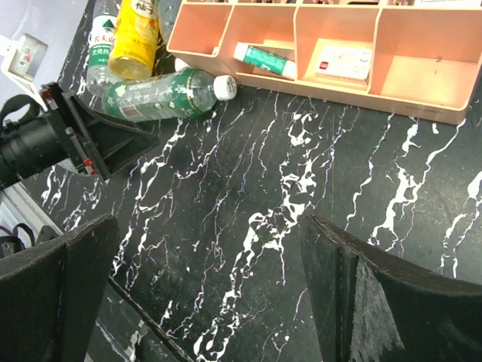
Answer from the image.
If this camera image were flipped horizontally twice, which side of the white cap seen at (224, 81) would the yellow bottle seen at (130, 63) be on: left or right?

left

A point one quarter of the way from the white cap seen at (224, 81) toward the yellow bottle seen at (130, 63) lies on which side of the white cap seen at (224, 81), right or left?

left

